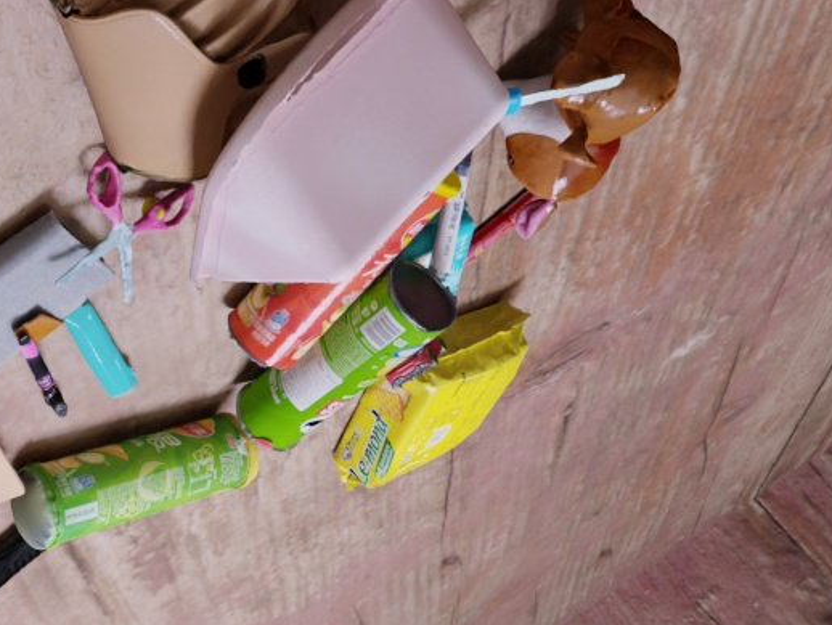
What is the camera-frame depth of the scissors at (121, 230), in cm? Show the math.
Edges: (109, 154), (61, 282)
Real span across the line of sight ≈ 9.3 cm
Apparent span = √((109 - 61)² + (282 - 154)²) = 137 px
Focal length ≈ 1470 px
Distance from the camera = focal length × real span / apparent span = 1470 × 9.3 / 137 = 99.8 cm
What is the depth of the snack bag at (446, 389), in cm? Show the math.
Edges: (337, 471), (527, 315)
Real span across the line of sight ≈ 25.8 cm
Apparent span = √((527 - 337)² + (471 - 315)²) = 246 px
Distance from the camera = focal length × real span / apparent span = 1470 × 25.8 / 246 = 154.2 cm
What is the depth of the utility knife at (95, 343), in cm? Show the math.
Edges: (74, 309), (127, 393)
Real span across the line of sight ≈ 7.6 cm
Apparent span = √((127 - 74)² + (393 - 309)²) = 99 px
Distance from the camera = focal length × real span / apparent span = 1470 × 7.6 / 99 = 112.8 cm
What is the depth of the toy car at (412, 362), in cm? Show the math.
Edges: (388, 384), (443, 345)
Real span across the line of sight ≈ 6.2 cm
Apparent span = √((443 - 388)² + (384 - 345)²) = 67 px
Distance from the camera = focal length × real span / apparent span = 1470 × 6.2 / 67 = 136.0 cm
